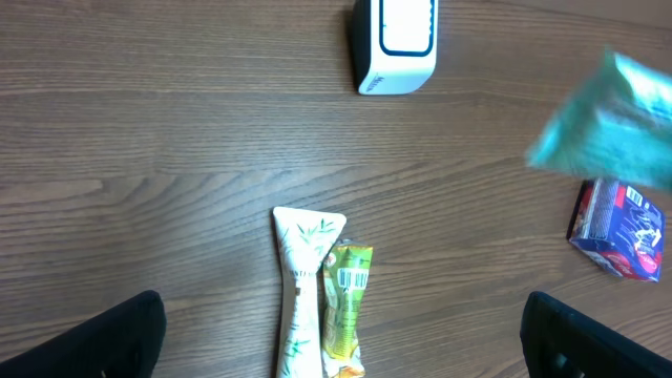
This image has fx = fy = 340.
> how much the gripper must go left-right, up-down and front-back for touching the green packet at x=605, y=140?
A. 6.4 inches to the left, 0.4 inches up, 5.0 inches forward
B. 6.4 inches to the right, 0.4 inches up, 5.0 inches forward
B
> How far in front of the tool tip does the barcode at x=353, y=277 sit along the tool axis, ignoring sideways offset?
A. 11.0 inches
B. 7.4 inches
B
> Is the barcode at x=353, y=277 right of the gripper or left of it?
A. left
B. right
B
> how far is the white Pantene tube at x=309, y=229 away from the gripper tips
A. 17.3 inches
B. 10.3 inches
C. 6.1 inches
D. 29.2 inches
B
